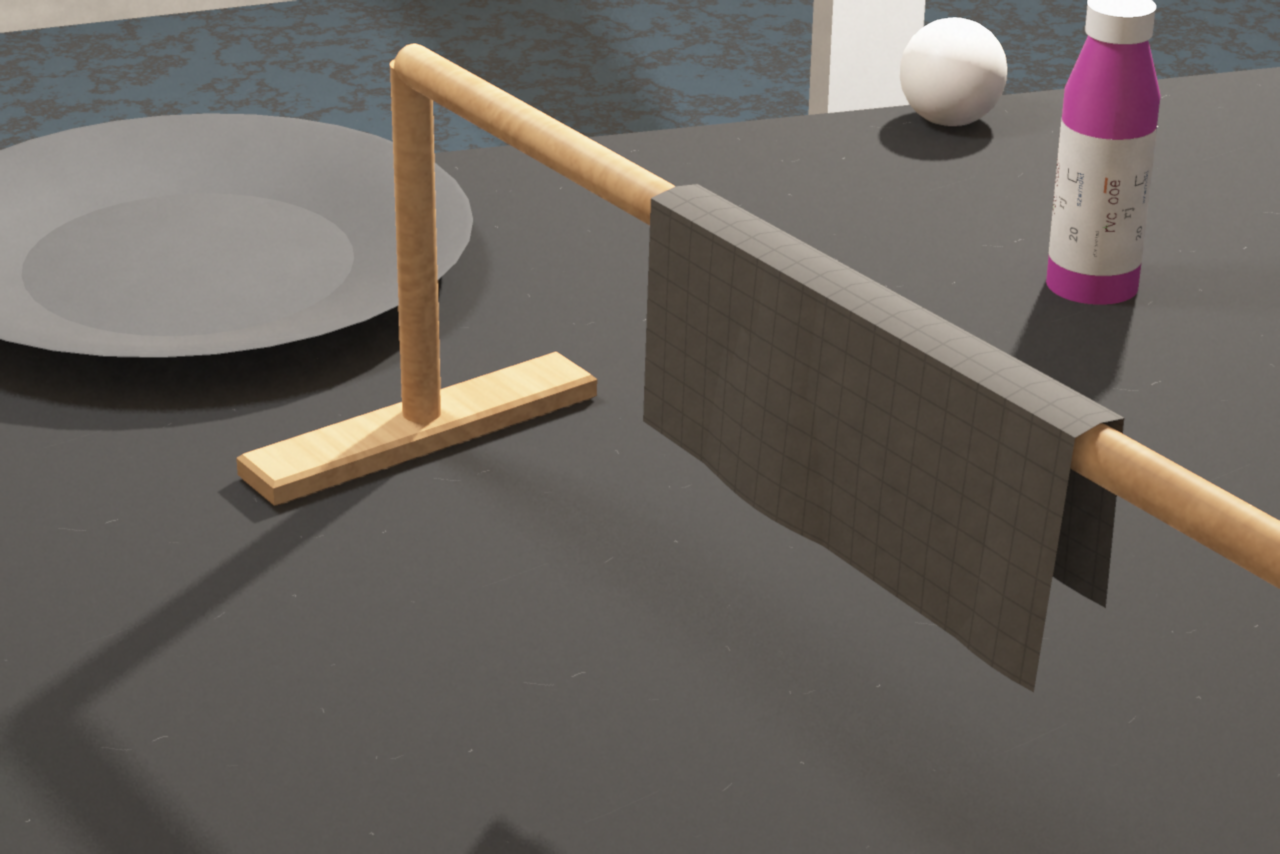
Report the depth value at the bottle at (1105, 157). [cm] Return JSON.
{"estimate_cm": 122}
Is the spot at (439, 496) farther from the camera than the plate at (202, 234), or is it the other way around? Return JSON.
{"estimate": "plate at (202, 234)"}
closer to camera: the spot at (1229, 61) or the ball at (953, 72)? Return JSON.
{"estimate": "ball at (953, 72)"}
